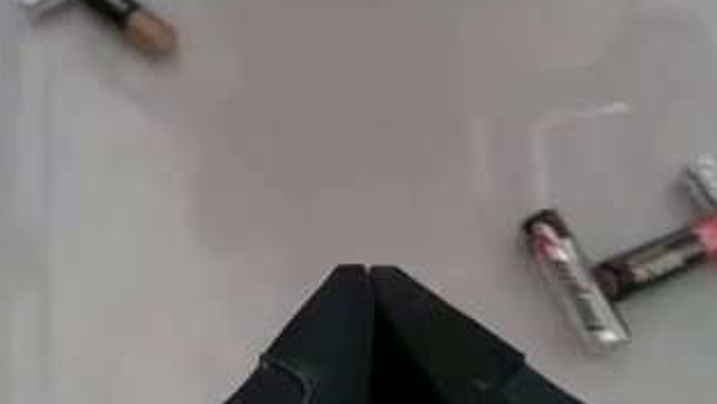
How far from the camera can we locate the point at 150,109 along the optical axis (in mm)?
284

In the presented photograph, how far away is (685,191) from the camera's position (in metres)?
0.283

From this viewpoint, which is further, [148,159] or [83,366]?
[148,159]

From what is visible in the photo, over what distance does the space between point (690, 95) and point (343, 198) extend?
0.148m

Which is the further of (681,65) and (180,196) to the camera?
(681,65)

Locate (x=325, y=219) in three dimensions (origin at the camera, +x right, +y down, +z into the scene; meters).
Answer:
(-0.012, 0.006, 0.264)

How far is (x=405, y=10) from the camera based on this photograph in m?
0.322

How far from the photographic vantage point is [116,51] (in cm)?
29.7

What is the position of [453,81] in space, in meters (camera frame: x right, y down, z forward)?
(0.037, -0.048, 0.302)

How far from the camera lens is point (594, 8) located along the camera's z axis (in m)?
0.331

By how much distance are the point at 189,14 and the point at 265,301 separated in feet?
0.449

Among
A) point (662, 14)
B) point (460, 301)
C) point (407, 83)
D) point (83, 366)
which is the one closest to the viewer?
point (83, 366)

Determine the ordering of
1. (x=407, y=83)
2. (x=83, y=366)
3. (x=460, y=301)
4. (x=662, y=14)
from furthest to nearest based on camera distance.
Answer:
(x=662, y=14)
(x=407, y=83)
(x=460, y=301)
(x=83, y=366)

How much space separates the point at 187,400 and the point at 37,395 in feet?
0.150

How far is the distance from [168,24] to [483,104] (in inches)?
5.29

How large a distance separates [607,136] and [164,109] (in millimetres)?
170

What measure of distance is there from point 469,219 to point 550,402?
202 millimetres

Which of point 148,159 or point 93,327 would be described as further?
point 148,159

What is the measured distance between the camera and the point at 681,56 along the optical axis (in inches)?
12.56

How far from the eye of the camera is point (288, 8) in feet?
1.043

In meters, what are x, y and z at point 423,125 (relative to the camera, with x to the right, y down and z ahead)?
(0.024, -0.030, 0.290)

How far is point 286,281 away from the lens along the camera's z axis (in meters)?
0.250

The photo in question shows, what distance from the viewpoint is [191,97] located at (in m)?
0.288
